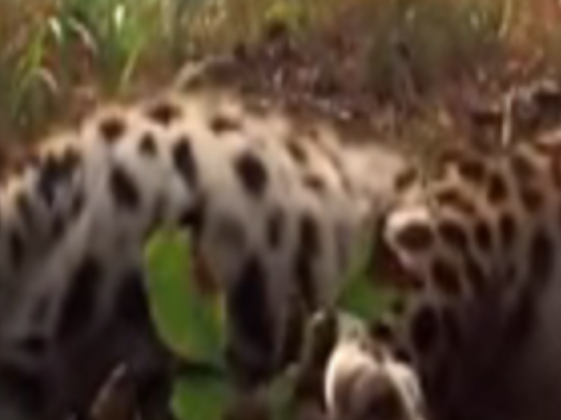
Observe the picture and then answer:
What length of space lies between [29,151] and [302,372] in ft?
5.32

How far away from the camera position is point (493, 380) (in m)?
4.14

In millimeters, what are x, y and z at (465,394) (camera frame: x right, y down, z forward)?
(175, 175, 4072)

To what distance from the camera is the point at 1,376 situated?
3.87 m

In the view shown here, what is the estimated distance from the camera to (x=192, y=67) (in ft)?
16.8

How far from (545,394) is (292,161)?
0.33 metres

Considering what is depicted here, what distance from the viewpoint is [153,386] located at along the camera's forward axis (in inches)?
153

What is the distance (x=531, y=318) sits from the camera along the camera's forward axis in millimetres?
4214

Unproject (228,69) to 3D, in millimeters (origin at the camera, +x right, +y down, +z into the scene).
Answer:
(-64, -173, 5314)

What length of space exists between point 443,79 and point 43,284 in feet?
4.61

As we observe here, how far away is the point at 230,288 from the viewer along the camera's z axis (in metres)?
4.01

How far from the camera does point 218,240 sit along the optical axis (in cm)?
407

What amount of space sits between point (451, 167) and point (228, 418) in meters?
1.83

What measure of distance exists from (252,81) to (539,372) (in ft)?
3.87

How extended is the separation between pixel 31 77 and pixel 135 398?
3.94 feet

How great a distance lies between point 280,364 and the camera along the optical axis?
3.82 meters

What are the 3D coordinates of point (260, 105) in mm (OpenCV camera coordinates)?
(-21, -107, 4439)

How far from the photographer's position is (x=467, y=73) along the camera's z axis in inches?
208
